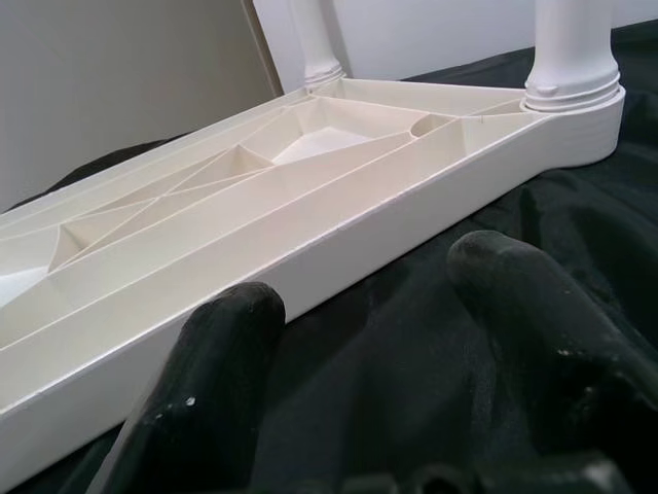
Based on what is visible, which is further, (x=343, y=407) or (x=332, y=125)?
(x=332, y=125)

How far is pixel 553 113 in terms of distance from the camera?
204mm

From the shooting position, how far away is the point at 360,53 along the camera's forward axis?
535 mm

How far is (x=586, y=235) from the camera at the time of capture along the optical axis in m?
0.169

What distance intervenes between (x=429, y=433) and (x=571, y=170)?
6.22 inches

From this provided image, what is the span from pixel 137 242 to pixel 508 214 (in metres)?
0.198

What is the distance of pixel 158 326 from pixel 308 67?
0.422m

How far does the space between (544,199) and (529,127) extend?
0.036 meters

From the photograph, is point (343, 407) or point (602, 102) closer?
point (343, 407)

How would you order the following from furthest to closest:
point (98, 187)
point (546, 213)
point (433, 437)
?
point (98, 187), point (546, 213), point (433, 437)

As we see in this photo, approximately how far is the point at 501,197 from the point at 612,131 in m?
0.064

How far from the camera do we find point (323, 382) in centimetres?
15.4

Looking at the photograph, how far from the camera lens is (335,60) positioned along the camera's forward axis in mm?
504

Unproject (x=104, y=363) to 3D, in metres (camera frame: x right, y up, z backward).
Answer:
(-0.083, -0.045, -0.153)

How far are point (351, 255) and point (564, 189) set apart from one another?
0.105 m

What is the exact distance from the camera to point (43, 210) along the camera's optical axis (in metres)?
0.341

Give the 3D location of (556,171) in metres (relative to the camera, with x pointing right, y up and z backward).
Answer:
(0.114, 0.036, -0.208)

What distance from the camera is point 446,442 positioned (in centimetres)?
12.5

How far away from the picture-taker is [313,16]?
480 millimetres

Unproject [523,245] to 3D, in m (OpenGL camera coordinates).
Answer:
(0.039, -0.001, -0.083)

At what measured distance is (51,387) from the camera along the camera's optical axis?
0.146m

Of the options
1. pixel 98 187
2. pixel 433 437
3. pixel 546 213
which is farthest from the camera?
pixel 98 187

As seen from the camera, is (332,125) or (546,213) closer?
(546,213)
